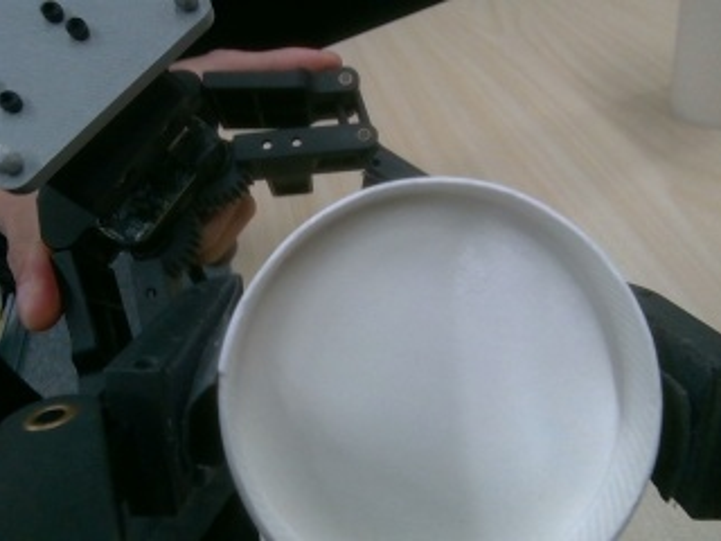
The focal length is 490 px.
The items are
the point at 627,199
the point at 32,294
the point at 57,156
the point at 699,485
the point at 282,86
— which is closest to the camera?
the point at 699,485

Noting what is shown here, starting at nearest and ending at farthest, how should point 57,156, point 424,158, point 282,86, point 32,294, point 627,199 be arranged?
1. point 57,156
2. point 32,294
3. point 282,86
4. point 627,199
5. point 424,158

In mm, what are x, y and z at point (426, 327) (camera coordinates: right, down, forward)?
(10, 9, 75)

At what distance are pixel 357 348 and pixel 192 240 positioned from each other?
10.9cm

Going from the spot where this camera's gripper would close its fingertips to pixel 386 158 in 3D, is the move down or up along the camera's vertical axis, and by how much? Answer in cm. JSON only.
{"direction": "up", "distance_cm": 4.7}

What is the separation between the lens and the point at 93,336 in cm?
14.9

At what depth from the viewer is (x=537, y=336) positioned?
7.5 cm

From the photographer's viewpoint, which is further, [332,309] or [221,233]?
[221,233]

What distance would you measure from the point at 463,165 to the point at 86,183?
0.717 feet

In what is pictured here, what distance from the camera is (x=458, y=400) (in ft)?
0.241

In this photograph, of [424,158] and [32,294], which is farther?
[424,158]

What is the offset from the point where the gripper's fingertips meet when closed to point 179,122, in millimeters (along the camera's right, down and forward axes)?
(-67, -53, 42)

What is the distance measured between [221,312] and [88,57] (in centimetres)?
7.0

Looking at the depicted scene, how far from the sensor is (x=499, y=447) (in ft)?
0.235

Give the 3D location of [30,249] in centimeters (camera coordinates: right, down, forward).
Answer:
(-11.2, -0.7, 16.6)

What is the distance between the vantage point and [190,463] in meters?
0.071

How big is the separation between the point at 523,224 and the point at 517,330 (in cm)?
1.6

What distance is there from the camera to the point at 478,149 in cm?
30.7

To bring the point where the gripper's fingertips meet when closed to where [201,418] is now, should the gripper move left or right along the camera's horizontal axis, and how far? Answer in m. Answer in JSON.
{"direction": "left", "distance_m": 0.034}

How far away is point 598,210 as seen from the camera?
25.6 centimetres

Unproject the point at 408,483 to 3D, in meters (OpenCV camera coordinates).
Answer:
(0.007, 0.031, 0.071)

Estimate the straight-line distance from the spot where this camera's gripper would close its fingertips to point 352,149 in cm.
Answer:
8.0

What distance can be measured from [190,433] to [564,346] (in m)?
0.057

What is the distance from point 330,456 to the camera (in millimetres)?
72

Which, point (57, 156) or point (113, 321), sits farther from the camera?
point (113, 321)

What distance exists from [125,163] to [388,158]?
0.087 m

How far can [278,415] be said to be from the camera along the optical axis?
0.073m
